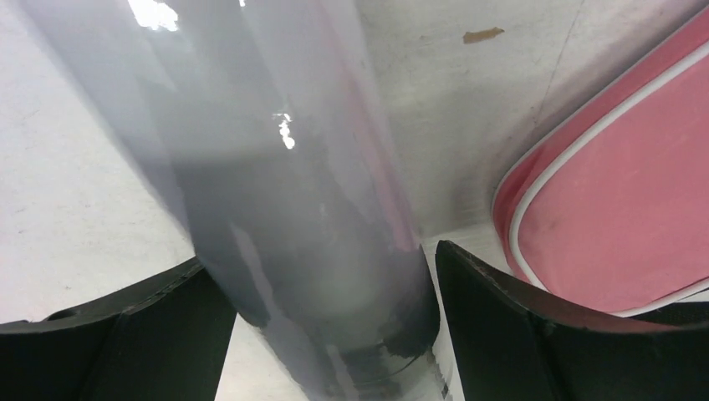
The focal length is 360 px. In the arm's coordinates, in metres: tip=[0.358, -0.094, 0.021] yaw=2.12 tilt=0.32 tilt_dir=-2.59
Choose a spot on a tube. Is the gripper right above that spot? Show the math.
Tube: pixel (227, 85)
Going straight down, the gripper lands at: (340, 246)
Offset right in the picture ≈ -0.022 m
Offset up in the picture ≈ 0.075 m
Picture right, in the arm's axes = (cos(yaw), sin(yaw)) = (cos(2.12), sin(2.12)) = (-0.522, 0.853)
Picture up, in the arm's axes = (-sin(yaw), cos(yaw)) = (-0.853, -0.522)
Move = offset right · picture right + offset up · picture up = -0.022 · (-0.522, 0.853) + 0.075 · (-0.853, -0.522) = (-0.052, -0.058) m
Target = tip + move = (0.358, -0.094) + (-0.052, -0.058) = (0.306, -0.152) m
Length of the move = √((-0.052)² + (-0.058)²) = 0.078 m
Lined up (within 0.02 m)? 0.078 ≥ 0.02, so no
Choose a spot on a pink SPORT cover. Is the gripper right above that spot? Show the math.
Pink SPORT cover: pixel (601, 200)
Going straight down, the gripper lands at: (340, 246)
Offset right in the picture ≈ 0.094 m
Offset up in the picture ≈ 0.028 m
Picture right, in the arm's axes = (cos(yaw), sin(yaw)) = (cos(2.12), sin(2.12)) = (-0.522, 0.853)
Picture up, in the arm's axes = (-sin(yaw), cos(yaw)) = (-0.853, -0.522)
Move = offset right · picture right + offset up · picture up = 0.094 · (-0.522, 0.853) + 0.028 · (-0.853, -0.522) = (-0.073, 0.066) m
Target = tip + move = (0.358, -0.094) + (-0.073, 0.066) = (0.285, -0.028) m
Length of the move = √((-0.073)² + 0.066²) = 0.098 m
Lined up (within 0.02 m)? 0.098 ≥ 0.02, so no
